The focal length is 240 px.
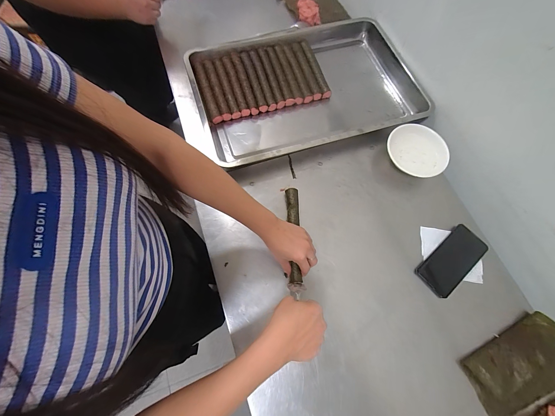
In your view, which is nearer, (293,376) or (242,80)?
(293,376)

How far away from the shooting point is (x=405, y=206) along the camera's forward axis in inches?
22.34

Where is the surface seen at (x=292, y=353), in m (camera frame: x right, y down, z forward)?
(0.019, 0.189, 0.312)

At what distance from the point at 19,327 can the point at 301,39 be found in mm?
818

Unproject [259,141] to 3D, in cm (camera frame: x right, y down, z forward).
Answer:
(-4.6, -16.8, 60.5)

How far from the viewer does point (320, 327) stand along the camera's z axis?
0.338 metres

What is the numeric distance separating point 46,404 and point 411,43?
0.971 metres

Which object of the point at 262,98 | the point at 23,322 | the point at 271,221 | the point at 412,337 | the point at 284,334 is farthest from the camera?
the point at 262,98

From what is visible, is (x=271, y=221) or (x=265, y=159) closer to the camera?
(x=271, y=221)

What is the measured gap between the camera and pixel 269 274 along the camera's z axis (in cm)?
50.2

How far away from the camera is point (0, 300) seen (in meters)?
0.131

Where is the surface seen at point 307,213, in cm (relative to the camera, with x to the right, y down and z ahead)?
(6.7, 1.3, 54.6)

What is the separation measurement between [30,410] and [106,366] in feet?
0.126

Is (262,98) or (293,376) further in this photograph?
(262,98)

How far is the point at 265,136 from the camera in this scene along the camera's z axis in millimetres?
615

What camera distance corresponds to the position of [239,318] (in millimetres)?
467

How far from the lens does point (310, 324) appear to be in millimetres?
332

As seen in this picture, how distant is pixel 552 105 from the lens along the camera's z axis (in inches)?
18.28

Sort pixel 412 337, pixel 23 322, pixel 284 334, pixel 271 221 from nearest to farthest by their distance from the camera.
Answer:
1. pixel 23 322
2. pixel 284 334
3. pixel 271 221
4. pixel 412 337

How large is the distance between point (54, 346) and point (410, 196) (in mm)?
636

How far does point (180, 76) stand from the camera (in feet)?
2.712

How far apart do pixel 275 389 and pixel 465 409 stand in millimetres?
339

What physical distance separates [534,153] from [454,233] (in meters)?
0.221
